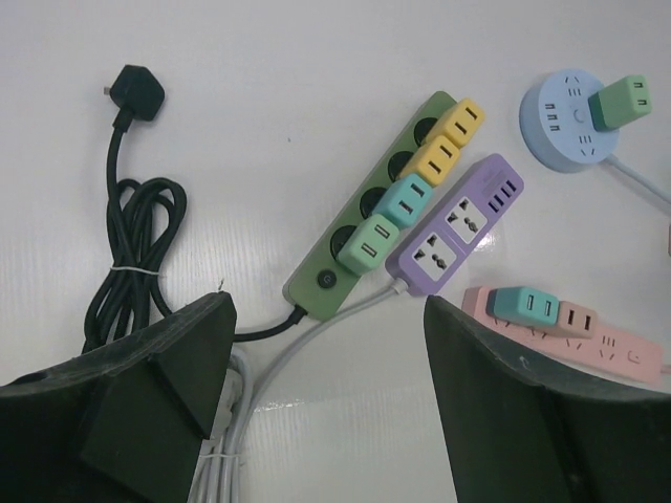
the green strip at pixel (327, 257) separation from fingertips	7.7 inches
